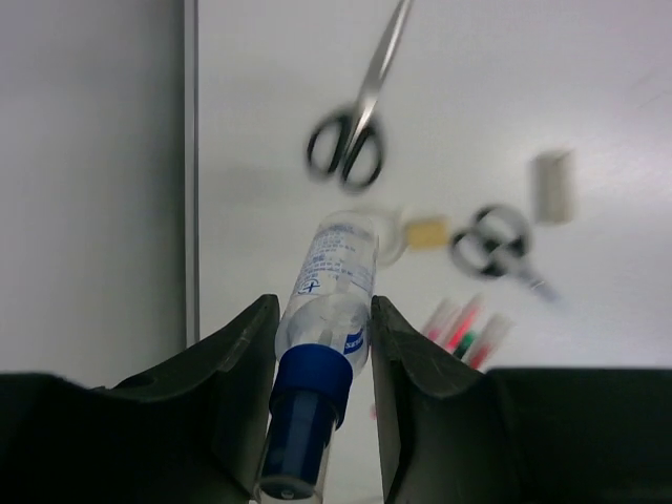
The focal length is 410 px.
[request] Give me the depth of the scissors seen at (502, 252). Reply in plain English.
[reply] Judging by eye, the scissors seen at (502, 252) are 34.1 cm from the camera.
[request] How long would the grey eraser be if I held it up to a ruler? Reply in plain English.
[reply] At its longest, the grey eraser measures roughly 5.5 cm.
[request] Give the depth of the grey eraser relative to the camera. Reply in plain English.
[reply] The grey eraser appears at a camera distance of 31.0 cm.
